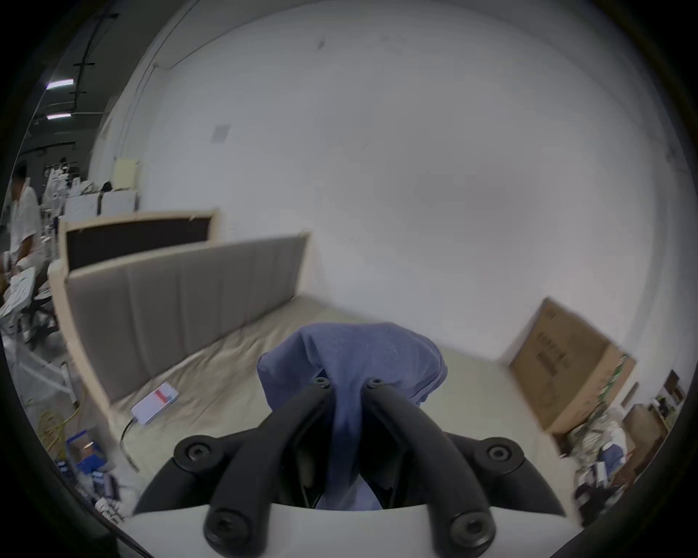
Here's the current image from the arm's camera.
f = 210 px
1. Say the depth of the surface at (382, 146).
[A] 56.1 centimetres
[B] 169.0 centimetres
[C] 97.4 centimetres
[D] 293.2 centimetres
C
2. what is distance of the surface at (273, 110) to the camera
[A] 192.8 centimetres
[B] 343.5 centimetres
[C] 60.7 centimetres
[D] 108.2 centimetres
D
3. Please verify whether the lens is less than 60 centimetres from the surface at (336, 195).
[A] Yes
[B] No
B
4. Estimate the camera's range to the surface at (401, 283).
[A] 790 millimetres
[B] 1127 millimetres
B
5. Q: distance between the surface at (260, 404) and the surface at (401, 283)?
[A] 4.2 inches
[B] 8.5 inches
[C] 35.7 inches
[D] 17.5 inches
C
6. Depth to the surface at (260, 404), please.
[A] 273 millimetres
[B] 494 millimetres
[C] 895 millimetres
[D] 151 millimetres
B
